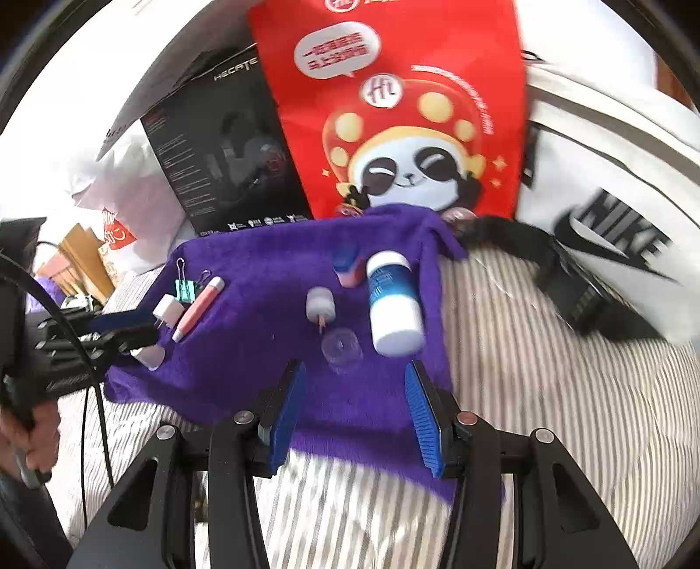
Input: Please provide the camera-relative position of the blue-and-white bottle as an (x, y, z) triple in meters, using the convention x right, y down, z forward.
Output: (0.026, 0.003, 0.178)
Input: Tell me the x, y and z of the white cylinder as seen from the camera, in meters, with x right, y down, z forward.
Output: (-0.027, 0.006, 0.208)
